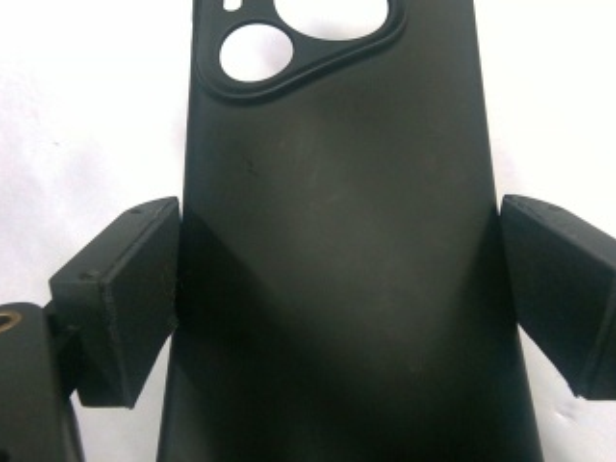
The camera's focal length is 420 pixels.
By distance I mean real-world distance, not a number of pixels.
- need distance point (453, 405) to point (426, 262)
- 0.031 meters
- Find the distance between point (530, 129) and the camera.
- 0.140 meters
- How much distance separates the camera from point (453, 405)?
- 0.088 meters
